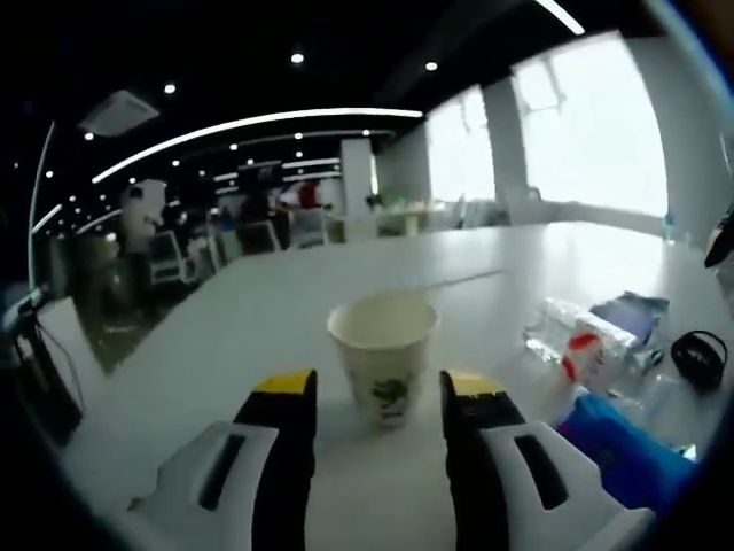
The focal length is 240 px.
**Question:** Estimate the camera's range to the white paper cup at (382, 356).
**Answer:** 0.12 meters

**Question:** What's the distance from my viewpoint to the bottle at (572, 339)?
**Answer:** 0.15 meters

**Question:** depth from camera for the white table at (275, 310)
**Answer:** 0.37 meters

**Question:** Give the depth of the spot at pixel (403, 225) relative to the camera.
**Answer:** 4.06 meters

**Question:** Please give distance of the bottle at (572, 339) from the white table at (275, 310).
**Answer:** 0.40 meters

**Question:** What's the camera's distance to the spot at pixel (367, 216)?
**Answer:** 3.14 meters

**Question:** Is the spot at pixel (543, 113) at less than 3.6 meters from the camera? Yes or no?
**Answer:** yes

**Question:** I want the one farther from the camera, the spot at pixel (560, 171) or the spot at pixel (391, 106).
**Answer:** the spot at pixel (391, 106)

